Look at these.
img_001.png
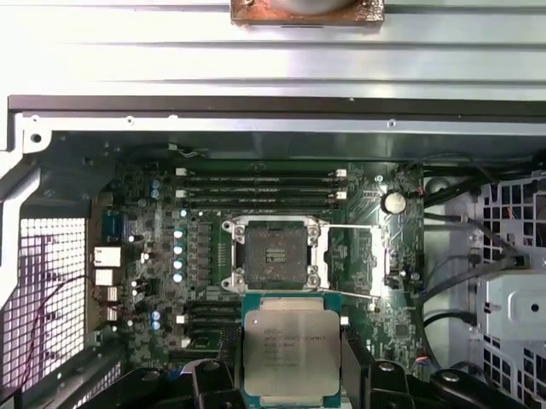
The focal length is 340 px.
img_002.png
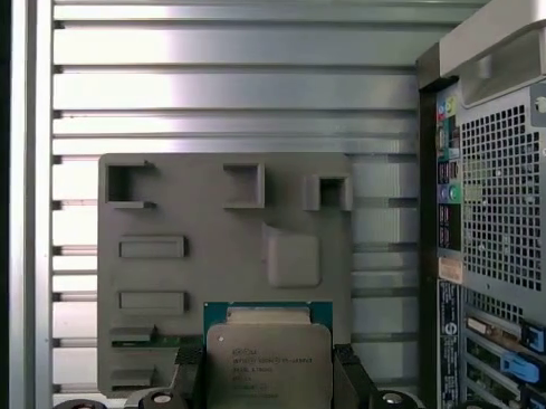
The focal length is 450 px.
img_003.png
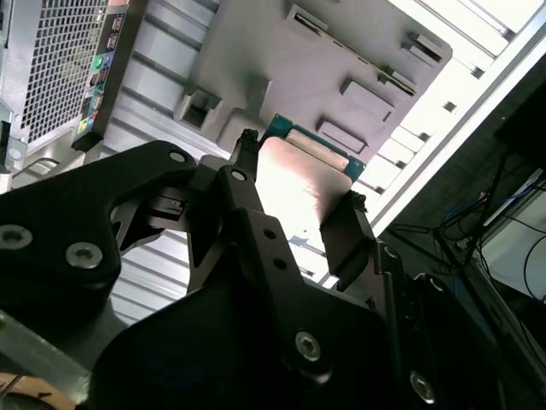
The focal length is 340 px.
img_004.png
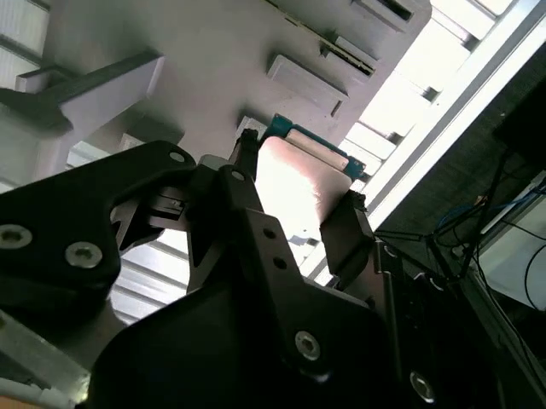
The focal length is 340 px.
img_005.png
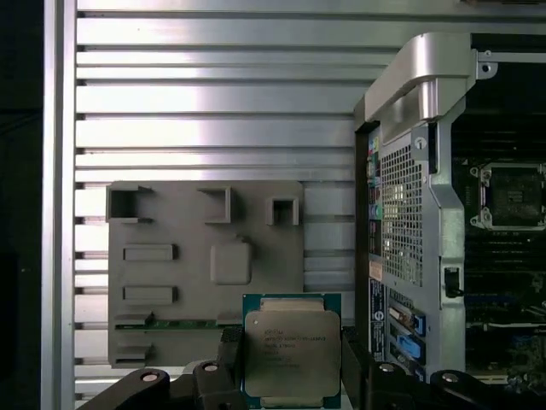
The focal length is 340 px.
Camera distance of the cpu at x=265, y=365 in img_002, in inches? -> About 6.0 inches.
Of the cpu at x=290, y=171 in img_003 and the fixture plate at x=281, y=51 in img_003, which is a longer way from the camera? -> The fixture plate.
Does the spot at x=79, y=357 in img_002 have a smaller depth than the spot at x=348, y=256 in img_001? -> No.
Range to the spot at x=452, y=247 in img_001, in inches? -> About 13.4 inches.
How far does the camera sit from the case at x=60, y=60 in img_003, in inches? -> About 9.7 inches.
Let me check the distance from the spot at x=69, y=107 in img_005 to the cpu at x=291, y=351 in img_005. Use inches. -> About 15.1 inches.
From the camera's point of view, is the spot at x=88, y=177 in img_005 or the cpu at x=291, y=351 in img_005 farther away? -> The spot at x=88, y=177 in img_005.
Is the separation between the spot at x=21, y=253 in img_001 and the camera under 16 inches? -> Yes.
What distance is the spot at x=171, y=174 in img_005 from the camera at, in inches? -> About 15.3 inches.
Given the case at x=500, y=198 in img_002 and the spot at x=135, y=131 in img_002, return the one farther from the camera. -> The spot at x=135, y=131 in img_002.
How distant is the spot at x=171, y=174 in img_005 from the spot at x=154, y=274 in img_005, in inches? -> About 4.5 inches.
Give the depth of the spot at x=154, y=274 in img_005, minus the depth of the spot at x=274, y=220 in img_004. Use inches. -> 11.2 inches.
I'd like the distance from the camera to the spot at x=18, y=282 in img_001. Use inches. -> About 7.5 inches.
